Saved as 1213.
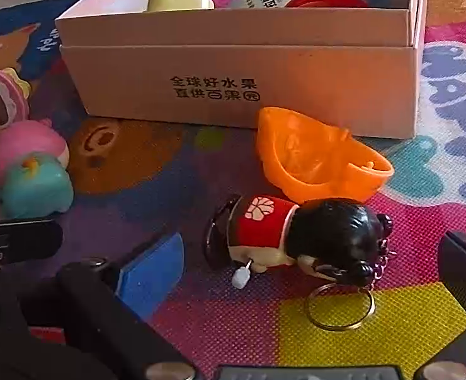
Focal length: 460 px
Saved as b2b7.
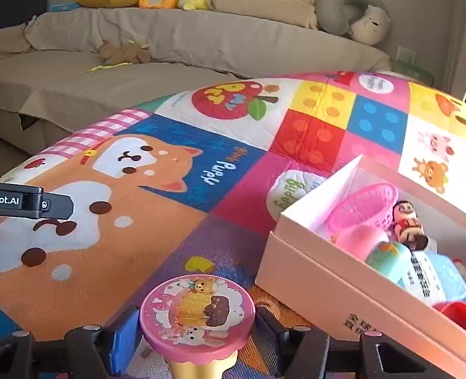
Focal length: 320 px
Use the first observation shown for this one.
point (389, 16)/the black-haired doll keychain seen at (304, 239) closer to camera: The black-haired doll keychain seen at (304, 239)
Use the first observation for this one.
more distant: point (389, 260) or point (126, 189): Point (126, 189)
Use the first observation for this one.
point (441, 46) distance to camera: 0.27 meters
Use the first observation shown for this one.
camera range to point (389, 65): 0.19 meters
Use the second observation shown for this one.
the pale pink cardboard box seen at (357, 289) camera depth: 0.19 meters
